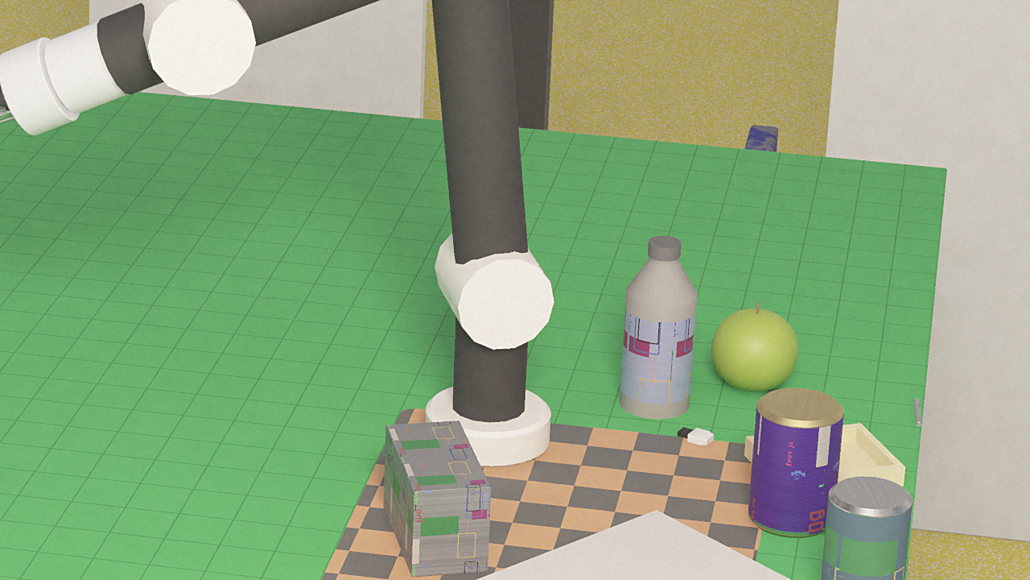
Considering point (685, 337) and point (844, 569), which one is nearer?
point (844, 569)

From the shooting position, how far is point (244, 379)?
9.369ft

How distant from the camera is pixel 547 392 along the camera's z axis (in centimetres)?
285.7

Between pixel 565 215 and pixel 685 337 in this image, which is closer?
pixel 685 337

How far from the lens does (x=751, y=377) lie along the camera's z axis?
111.95 inches

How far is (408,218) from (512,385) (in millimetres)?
578

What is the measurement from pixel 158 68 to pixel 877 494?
2.160 ft

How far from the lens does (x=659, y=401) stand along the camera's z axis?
2807 millimetres

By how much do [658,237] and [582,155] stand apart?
0.666 meters

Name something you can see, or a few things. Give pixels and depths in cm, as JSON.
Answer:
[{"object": "box", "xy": [436, 499], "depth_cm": 248.9}, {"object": "can", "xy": [794, 461], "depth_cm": 257.3}]

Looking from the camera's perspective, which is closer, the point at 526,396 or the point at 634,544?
the point at 634,544

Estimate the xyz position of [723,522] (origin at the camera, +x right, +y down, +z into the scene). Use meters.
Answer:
(0.178, 0.199, 2.627)

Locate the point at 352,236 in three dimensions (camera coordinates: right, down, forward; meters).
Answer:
(-0.169, -0.056, 3.195)

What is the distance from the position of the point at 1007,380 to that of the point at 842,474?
65.83 inches

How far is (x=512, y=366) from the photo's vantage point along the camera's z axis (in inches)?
106.15

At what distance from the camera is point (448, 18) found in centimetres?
256.4

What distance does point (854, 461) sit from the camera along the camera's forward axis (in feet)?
8.990

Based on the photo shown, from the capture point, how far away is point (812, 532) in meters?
2.602
